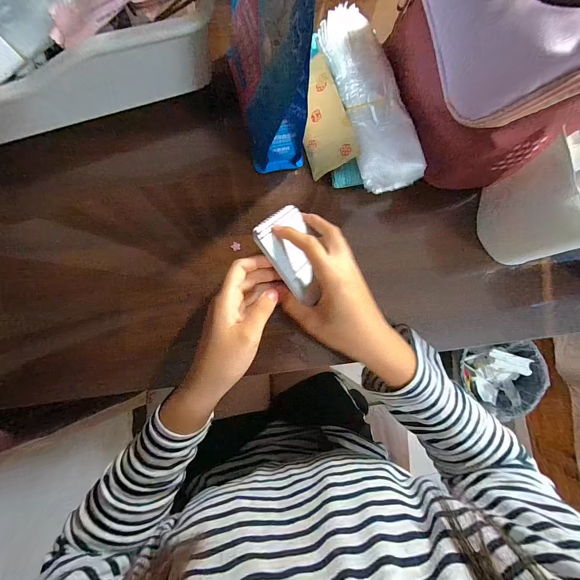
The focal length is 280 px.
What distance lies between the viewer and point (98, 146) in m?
0.344

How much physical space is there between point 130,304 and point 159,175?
32.2 cm

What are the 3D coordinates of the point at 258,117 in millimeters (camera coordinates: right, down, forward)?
(-36, -194, 309)

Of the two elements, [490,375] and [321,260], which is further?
[490,375]

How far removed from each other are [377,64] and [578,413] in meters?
1.178

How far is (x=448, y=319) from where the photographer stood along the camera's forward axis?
64.4 cm

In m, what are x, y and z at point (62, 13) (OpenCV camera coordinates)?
(-0.208, -0.253, 0.248)

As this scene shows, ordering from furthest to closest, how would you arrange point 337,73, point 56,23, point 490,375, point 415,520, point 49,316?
point 490,375 > point 49,316 > point 337,73 > point 56,23 > point 415,520

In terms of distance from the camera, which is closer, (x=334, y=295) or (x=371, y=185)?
(x=334, y=295)

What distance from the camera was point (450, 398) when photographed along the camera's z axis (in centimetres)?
29.6

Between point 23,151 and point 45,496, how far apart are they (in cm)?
63.2

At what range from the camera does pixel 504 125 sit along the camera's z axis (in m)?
0.254

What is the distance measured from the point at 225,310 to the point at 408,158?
0.262m

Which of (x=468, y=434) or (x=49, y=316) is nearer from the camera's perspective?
(x=468, y=434)

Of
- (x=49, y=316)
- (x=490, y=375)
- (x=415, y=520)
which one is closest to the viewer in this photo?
(x=415, y=520)

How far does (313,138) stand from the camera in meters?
0.345

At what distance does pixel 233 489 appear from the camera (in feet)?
0.910

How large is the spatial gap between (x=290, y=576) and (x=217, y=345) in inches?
6.48

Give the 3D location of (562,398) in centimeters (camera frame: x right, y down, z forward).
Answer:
(90.4, 35.9, 94.4)

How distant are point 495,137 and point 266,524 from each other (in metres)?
0.405

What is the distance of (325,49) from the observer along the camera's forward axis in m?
0.327

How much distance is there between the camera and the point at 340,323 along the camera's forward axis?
0.267 metres

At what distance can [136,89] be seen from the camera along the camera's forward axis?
11.72 inches
